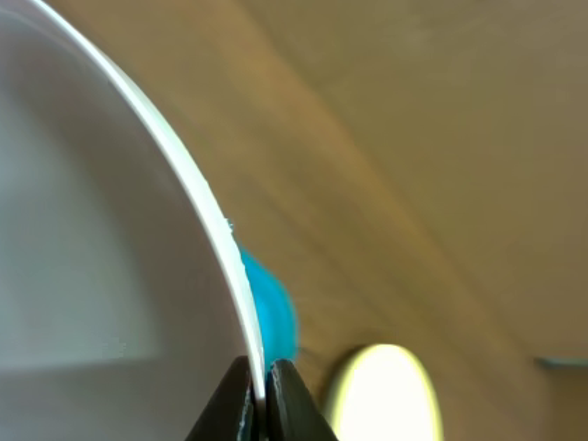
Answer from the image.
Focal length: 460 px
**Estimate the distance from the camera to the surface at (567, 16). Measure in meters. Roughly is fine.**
Roughly 0.40 metres from the viewpoint.

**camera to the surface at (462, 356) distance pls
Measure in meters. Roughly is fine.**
About 0.63 metres from the camera.

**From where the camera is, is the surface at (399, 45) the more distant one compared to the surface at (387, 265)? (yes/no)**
no

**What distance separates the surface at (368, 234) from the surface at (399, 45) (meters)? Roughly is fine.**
I get 0.20 metres.

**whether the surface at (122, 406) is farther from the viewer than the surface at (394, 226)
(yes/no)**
no

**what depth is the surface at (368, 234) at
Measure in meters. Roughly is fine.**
Looks like 0.52 metres.

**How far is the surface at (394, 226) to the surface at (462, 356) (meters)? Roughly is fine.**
About 0.21 metres apart.

